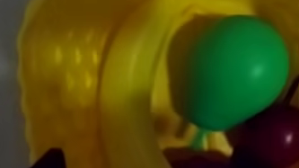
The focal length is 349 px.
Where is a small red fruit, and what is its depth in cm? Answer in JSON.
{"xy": [282, 136], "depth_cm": 22.2}
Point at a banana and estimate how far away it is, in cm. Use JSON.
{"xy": [126, 107], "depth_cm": 24.5}
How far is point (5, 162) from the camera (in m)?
0.295
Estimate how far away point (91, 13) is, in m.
0.218
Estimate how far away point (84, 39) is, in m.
0.228
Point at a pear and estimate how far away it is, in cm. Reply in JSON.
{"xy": [234, 71], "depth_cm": 21.7}
